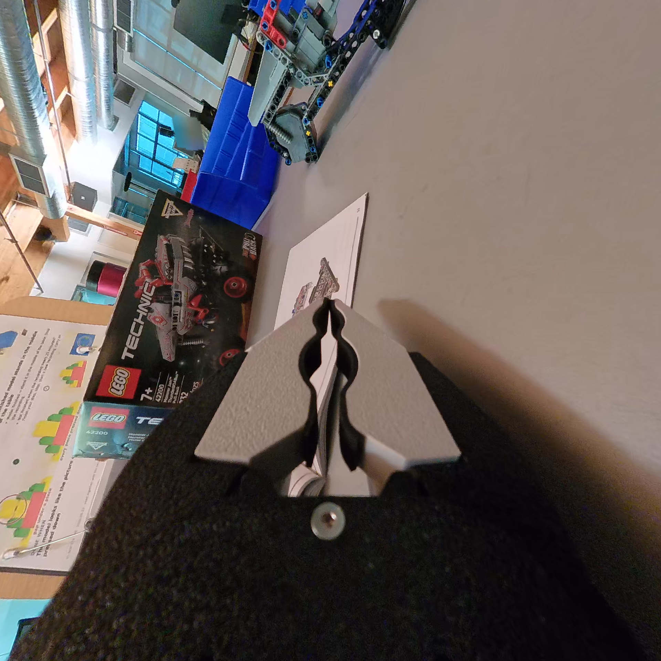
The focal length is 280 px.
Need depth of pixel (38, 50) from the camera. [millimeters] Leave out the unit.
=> 3727
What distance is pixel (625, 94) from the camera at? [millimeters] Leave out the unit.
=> 90
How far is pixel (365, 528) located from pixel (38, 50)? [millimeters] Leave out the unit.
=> 6589
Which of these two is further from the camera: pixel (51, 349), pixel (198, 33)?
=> pixel (198, 33)
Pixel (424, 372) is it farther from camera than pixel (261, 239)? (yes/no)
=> No
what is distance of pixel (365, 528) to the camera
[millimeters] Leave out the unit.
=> 49
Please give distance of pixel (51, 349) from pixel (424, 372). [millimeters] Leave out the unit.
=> 502
